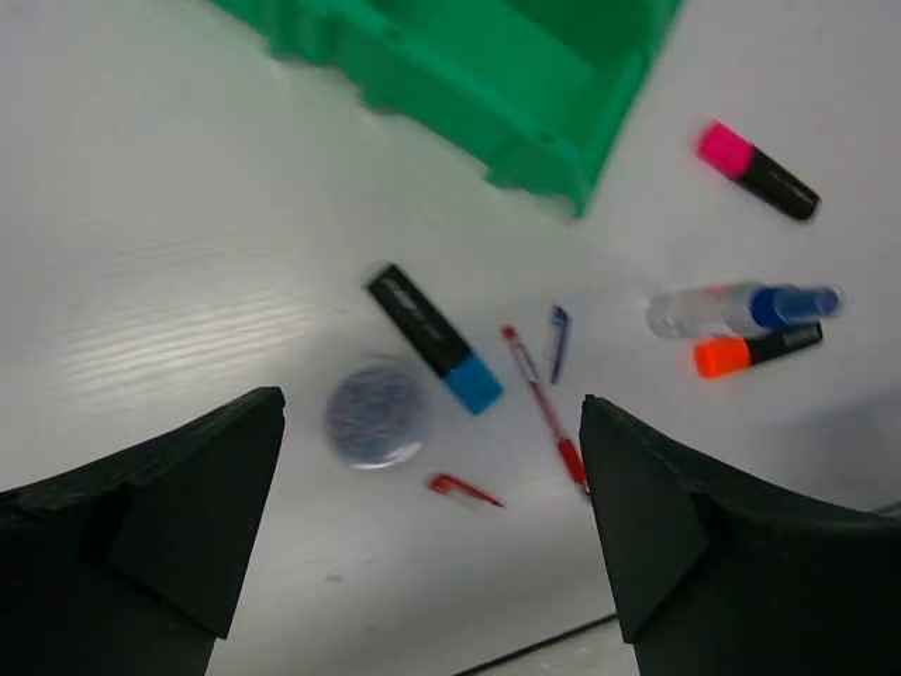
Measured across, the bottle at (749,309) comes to 3 cm.
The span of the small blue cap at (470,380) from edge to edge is 3 cm.
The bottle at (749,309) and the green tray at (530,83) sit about 20 cm from each other.
